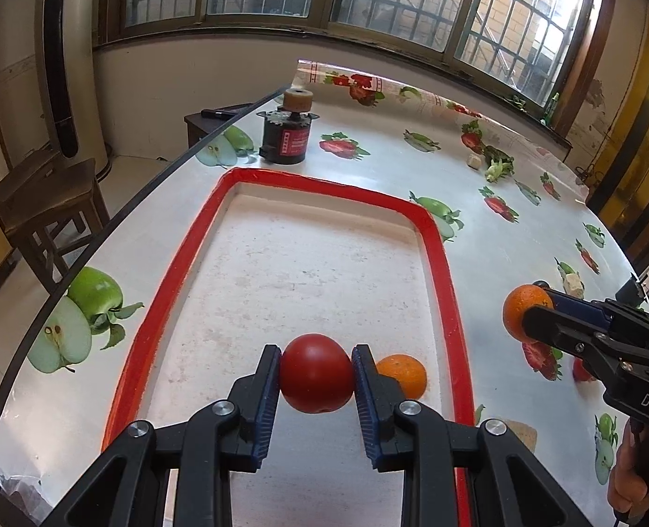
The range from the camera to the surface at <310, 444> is 5.7 inches.
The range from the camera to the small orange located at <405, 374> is 6.1 inches.
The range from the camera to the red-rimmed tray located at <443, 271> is 9.1 inches.
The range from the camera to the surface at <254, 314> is 7.7 inches.
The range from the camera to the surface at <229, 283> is 8.2 inches.
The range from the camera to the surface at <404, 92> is 18.6 inches.
